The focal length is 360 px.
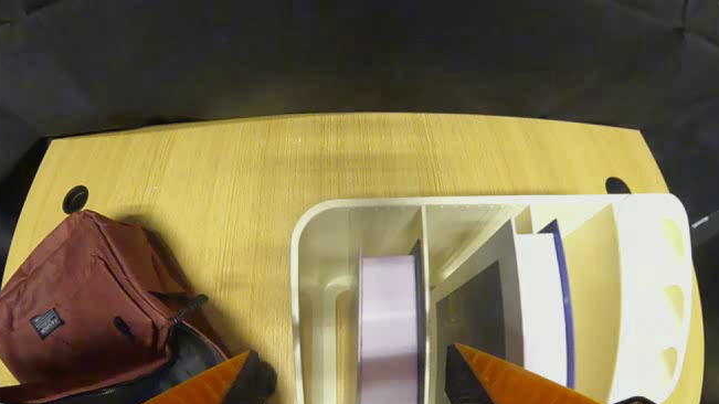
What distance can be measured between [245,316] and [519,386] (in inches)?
13.75

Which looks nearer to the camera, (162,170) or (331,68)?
(331,68)

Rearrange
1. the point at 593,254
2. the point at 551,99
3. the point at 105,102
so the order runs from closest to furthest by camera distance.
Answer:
the point at 593,254 → the point at 105,102 → the point at 551,99

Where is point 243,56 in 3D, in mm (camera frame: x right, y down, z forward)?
(-121, -177, 333)

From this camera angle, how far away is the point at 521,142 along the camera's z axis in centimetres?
50.3

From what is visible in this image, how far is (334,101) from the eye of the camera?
450 millimetres

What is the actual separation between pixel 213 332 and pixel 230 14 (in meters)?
0.383

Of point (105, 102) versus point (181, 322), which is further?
point (105, 102)

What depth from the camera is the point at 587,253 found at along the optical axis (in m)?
0.277

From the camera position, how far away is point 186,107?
0.423 m

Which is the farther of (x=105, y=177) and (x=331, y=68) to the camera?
(x=105, y=177)

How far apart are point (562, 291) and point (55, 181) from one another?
67.9 centimetres

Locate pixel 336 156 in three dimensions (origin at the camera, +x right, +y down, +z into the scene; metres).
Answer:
(-0.031, -0.072, 0.481)

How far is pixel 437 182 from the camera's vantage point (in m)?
0.469

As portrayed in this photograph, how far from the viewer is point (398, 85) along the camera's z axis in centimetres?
41.0

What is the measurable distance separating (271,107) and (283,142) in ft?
0.203

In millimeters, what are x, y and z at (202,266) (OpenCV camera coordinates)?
(-196, 92, 406)

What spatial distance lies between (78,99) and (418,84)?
0.444 m

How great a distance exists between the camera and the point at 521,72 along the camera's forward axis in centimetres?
36.3

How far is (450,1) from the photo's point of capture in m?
0.255

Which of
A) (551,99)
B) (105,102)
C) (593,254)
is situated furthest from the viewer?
(551,99)

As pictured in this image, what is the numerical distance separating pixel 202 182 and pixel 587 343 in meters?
0.509

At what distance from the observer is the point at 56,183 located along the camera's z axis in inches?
16.84
